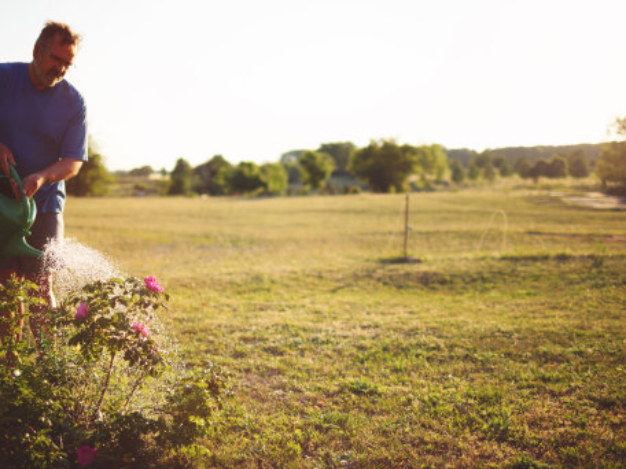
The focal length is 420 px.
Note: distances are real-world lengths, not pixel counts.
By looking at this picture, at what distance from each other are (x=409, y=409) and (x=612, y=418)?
1.58 meters

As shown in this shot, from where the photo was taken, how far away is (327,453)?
10.0 feet

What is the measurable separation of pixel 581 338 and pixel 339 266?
6.17 metres

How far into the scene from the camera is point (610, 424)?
3595 mm

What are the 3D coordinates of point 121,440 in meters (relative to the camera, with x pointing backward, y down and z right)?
(-2.59, 1.30, -1.21)

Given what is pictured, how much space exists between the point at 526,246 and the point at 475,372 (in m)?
11.0

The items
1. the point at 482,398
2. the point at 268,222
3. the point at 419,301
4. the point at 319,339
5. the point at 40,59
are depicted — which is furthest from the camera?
the point at 268,222

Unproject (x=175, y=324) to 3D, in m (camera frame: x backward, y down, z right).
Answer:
(-5.84, 1.27, -1.96)

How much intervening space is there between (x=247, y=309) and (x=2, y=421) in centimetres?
491

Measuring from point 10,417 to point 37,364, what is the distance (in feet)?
1.63

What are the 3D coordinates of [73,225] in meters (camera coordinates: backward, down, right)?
(-18.32, -0.39, -10.91)

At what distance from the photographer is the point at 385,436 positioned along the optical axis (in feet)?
10.8

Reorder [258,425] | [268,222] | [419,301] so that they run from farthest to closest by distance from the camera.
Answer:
[268,222]
[419,301]
[258,425]

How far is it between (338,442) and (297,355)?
1837mm

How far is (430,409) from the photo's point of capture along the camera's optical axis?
3762 mm

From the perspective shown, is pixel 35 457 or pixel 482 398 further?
pixel 482 398

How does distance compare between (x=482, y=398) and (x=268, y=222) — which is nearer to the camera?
(x=482, y=398)

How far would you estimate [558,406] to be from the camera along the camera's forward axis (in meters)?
3.90

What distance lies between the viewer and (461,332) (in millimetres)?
6027

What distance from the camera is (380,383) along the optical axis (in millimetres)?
4295

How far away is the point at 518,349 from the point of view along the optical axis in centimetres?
540

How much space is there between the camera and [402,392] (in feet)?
13.4

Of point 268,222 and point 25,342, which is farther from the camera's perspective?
point 268,222
